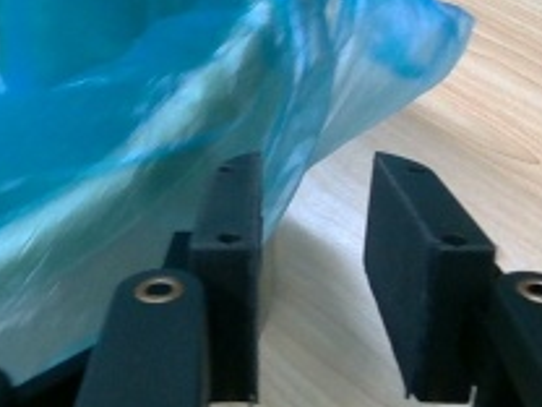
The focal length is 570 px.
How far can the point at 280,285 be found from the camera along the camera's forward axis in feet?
0.971

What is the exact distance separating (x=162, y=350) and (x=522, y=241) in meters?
0.275

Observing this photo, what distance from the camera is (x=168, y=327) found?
0.062m

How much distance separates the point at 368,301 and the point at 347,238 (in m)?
0.036

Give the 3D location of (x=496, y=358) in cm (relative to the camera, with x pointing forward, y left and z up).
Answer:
(7.1, -2.8, -1.9)

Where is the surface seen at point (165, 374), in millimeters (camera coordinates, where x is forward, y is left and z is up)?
(56, 10, -17)

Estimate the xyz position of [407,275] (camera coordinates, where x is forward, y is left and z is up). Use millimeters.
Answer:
(84, -20, -10)

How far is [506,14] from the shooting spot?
0.384 meters

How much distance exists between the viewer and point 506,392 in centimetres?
6.9

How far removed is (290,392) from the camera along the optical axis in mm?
267

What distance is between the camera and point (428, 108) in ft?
1.139

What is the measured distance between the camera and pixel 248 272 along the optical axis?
7.5 cm

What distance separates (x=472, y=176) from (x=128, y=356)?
0.292 metres

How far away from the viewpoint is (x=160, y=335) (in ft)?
0.202

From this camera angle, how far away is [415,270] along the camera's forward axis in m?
0.080
